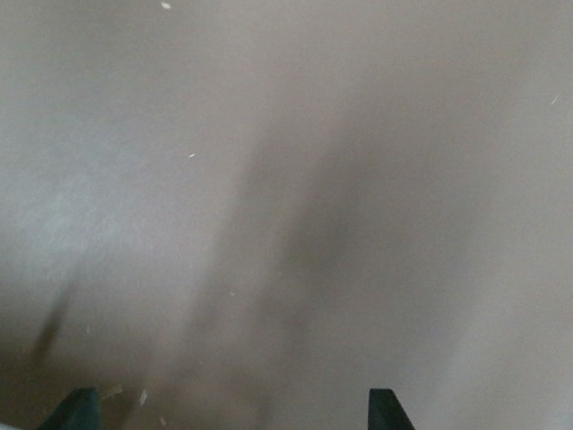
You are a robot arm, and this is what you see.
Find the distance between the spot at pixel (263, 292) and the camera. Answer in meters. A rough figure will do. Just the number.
0.34
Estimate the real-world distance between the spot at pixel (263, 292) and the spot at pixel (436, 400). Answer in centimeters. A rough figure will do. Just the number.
17
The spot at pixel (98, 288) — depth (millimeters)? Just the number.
319
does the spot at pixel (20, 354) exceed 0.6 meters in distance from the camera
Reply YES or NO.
NO
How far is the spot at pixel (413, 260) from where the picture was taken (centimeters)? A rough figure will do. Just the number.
36
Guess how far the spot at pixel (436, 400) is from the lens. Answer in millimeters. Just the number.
374
